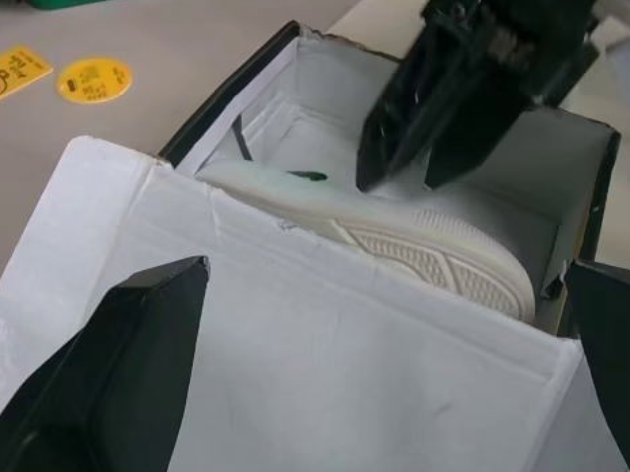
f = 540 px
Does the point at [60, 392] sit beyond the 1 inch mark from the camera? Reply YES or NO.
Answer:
YES
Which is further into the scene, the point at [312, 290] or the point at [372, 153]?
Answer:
The point at [372, 153]
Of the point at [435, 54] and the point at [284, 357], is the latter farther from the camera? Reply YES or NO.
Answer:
NO
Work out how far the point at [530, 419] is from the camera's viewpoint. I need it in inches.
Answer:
About 6.2 inches
